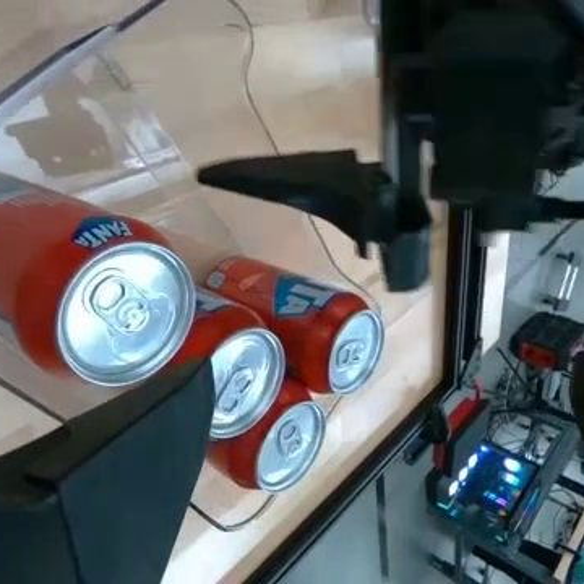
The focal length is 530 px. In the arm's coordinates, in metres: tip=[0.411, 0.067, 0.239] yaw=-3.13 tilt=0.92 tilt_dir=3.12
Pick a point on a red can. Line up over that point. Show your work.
Red can: at (266, 456)
Where the gripper would land: (44, 249)
Error right in the image ~ 0.081 m
Error up in the image ~ -0.134 m
Image right, in the arm's axes = (cos(yaw), sin(yaw)) = (cos(-3.13), sin(-3.13)) = (-1.000, -0.012)
Image up, in the arm's axes = (-sin(yaw), cos(yaw)) = (0.012, -1.000)
Move = error right * image right + error up * image up = 0.081 * (-1.000, -0.012) + (-0.134) * (0.012, -1.000) = (-0.083, 0.133) m
Target = tip + move = (0.411, 0.067) + (-0.083, 0.133) = (0.328, 0.200) m
Distance to move = sqrt((-0.083)**2 + 0.133**2) = 0.157 m
Lined up before the move (within 0.02 m)? 0.157 >= 0.02, so no
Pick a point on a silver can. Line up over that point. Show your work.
Silver can: at (130, 297)
Where the gripper would land: (44, 249)
Error right in the image ~ 0.019 m
Error up in the image ~ -0.020 m
Image right, in the arm's axes = (cos(yaw), sin(yaw)) = (cos(-3.13), sin(-3.13)) = (-1.000, -0.012)
Image up, in the arm's axes = (-sin(yaw), cos(yaw)) = (0.012, -1.000)
Move = error right * image right + error up * image up = 0.019 * (-1.000, -0.012) + (-0.020) * (0.012, -1.000) = (-0.019, 0.020) m
Target = tip + move = (0.411, 0.067) + (-0.019, 0.020) = (0.392, 0.087) m
Distance to move = sqrt((-0.019)**2 + 0.020**2) = 0.028 m
Lined up before the move (within 0.02 m)? 0.028 >= 0.02, so no
